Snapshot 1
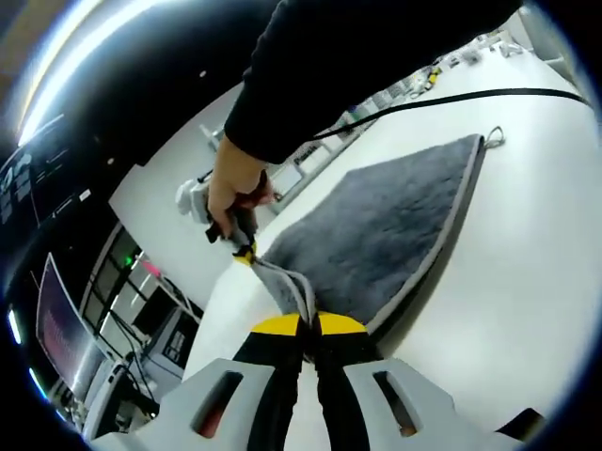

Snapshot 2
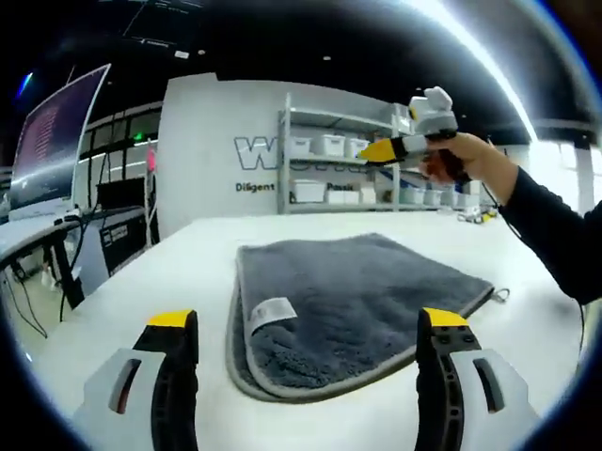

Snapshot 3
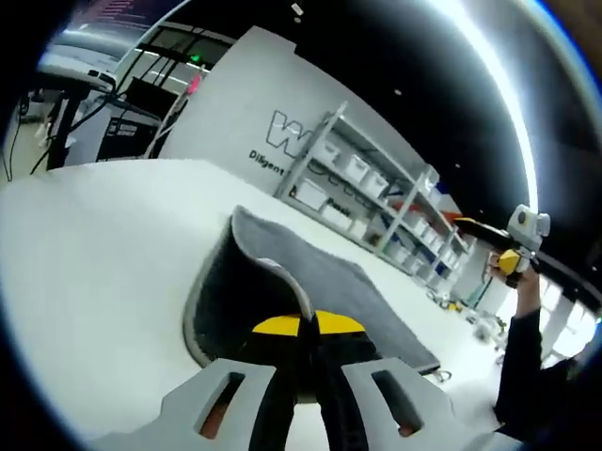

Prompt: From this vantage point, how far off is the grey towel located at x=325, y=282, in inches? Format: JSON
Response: {"estimate_in": 12.5}

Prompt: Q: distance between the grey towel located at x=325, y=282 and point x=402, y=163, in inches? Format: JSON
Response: {"estimate_in": 130.8}

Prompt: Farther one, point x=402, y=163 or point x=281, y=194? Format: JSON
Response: {"estimate": "point x=402, y=163"}

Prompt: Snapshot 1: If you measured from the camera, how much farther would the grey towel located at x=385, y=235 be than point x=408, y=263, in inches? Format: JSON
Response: {"estimate_in": 2.2}

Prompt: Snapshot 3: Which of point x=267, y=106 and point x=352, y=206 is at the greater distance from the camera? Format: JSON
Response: {"estimate": "point x=352, y=206"}

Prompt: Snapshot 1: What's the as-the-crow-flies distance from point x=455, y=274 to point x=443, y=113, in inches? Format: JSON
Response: {"estimate_in": 17.6}

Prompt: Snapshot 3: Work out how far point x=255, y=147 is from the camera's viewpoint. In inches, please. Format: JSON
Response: {"estimate_in": 95.8}

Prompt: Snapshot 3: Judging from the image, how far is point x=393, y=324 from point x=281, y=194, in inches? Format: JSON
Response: {"estimate_in": 79.7}

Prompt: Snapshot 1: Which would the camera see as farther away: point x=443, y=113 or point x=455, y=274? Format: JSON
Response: {"estimate": "point x=443, y=113"}

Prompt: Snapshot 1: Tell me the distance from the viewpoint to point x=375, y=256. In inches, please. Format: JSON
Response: {"estimate_in": 7.2}

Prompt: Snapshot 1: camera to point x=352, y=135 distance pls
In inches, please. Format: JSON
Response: {"estimate_in": 94.7}

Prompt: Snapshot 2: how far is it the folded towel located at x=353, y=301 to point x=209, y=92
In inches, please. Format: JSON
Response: {"estimate_in": 118.2}

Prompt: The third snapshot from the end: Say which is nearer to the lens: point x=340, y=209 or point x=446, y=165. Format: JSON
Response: {"estimate": "point x=446, y=165"}

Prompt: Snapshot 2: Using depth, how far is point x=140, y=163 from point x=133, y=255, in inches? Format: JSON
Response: {"estimate_in": 66.3}

